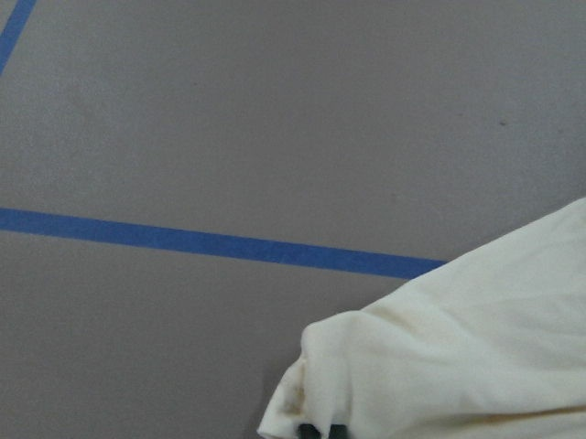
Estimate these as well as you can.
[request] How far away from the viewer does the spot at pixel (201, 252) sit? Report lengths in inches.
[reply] approximately 7.1in
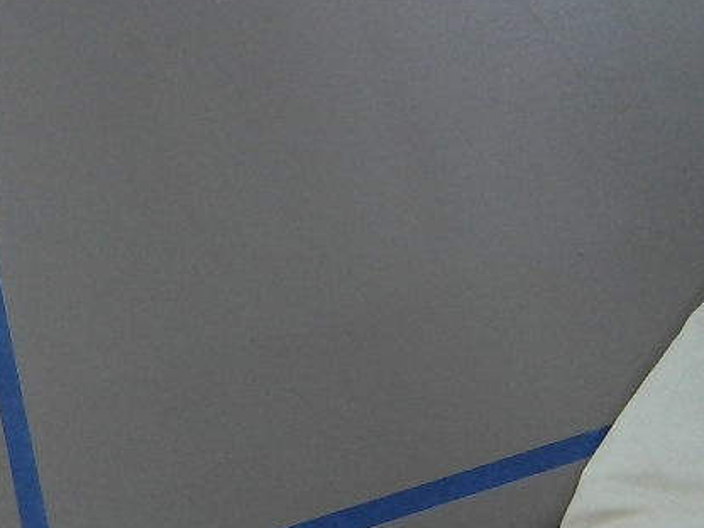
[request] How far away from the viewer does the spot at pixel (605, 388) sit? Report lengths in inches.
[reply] approximately 13.8in
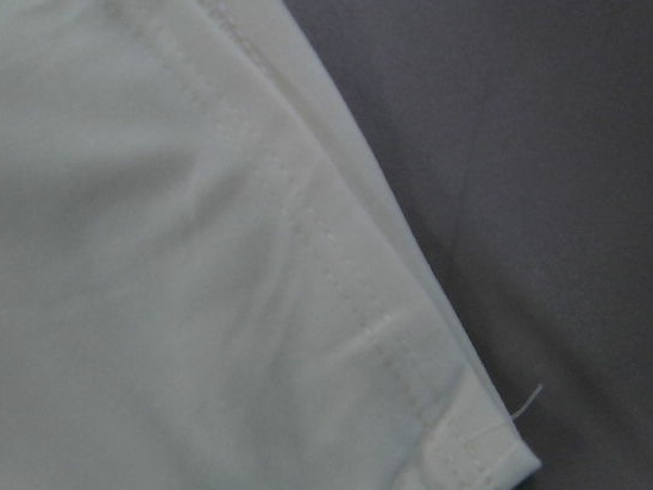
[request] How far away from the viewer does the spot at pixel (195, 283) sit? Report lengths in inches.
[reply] approximately 5.6in
